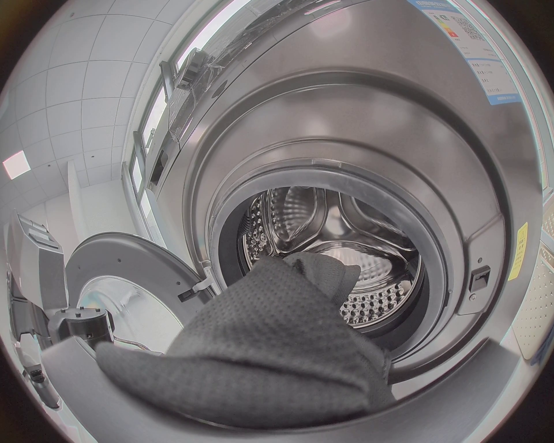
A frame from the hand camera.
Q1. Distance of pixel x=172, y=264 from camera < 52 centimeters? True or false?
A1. True.

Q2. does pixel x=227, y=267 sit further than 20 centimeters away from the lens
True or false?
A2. True.

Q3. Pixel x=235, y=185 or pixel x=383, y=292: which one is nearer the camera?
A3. pixel x=235, y=185

